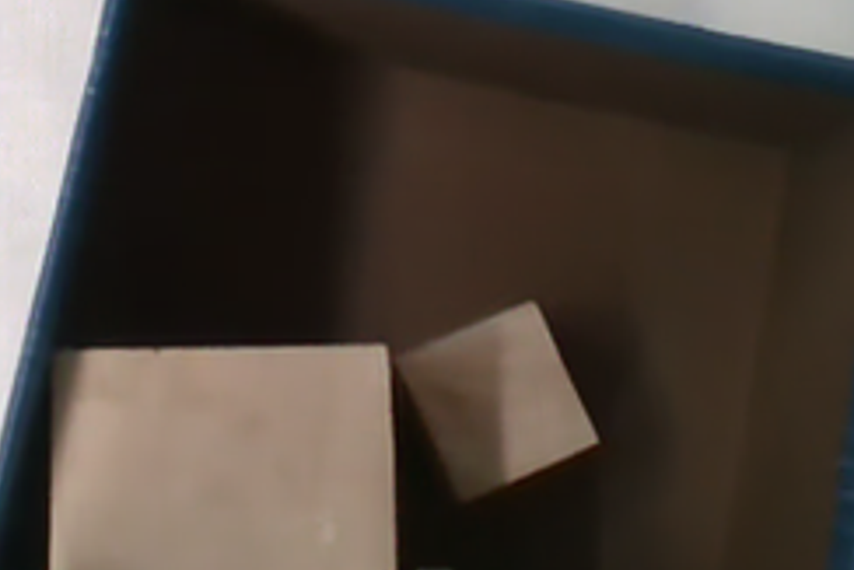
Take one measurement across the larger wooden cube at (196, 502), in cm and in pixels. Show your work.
Actual span ~ 5.9 cm
Endpoints: (49, 506), (392, 498)
Span in the image = sqrt((392 - 49)**2 + (506 - 498)**2) = 343 px
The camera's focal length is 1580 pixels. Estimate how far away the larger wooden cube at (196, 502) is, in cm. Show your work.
Depth = focal length * actual span / span in the image = 1580 * 5.9 / 343 = 27.2 cm
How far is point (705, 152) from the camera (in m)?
0.344
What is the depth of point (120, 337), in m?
0.334
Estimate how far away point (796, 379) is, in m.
0.310
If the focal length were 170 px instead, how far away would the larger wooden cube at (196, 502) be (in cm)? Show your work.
Depth = focal length * actual span / span in the image = 170 * 5.9 / 343 = 2.9 cm
